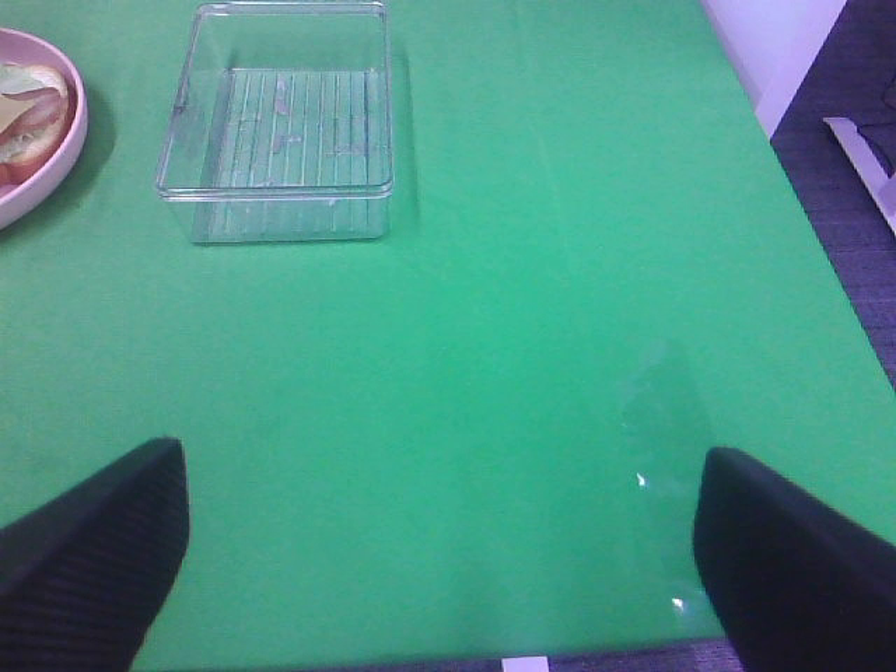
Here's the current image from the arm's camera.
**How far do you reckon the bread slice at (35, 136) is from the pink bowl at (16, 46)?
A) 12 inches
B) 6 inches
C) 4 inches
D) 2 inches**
C

